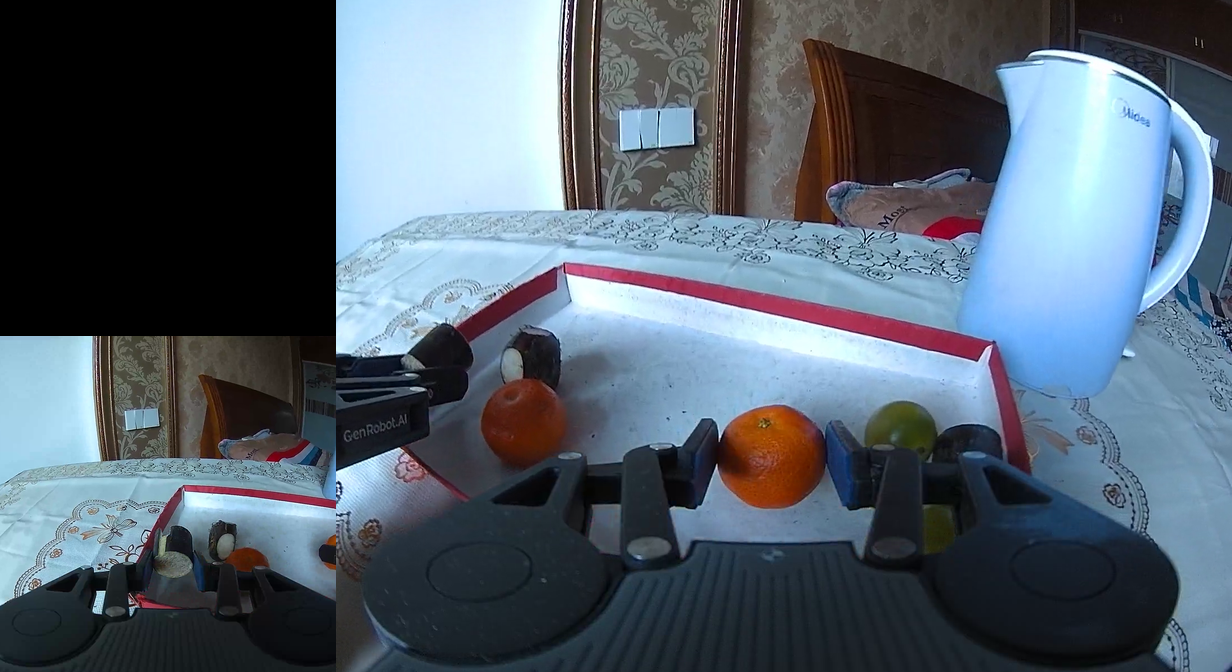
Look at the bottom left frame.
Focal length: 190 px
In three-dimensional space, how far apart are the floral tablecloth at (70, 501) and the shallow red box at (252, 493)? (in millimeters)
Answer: Approximately 308 millimeters.
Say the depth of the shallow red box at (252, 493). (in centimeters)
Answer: Approximately 26.7 centimeters.
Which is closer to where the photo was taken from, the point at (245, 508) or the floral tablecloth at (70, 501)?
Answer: The point at (245, 508).
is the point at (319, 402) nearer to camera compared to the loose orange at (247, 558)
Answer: No.
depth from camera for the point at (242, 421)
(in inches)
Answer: Approximately 46.1 inches.
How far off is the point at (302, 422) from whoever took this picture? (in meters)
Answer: Approximately 2.567 meters.
